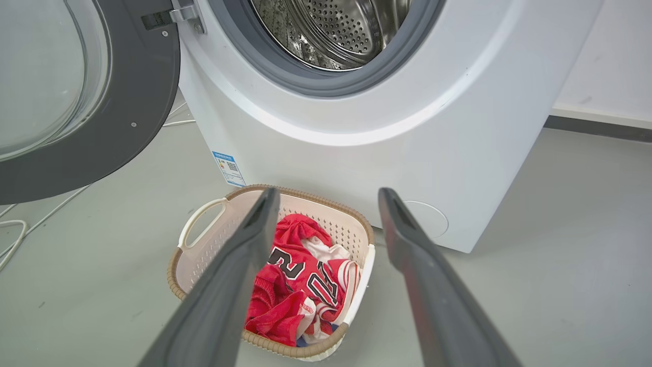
how far away is the surface at (216, 142) from the camera in this shot
Reply in plain English. From the viewpoint of this photo, the surface at (216, 142) is 586 millimetres away.
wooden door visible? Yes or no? no
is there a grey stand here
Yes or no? no
depth from camera for the surface at (325, 135)
Reply in plain English. The depth at the surface at (325, 135) is 445 millimetres.
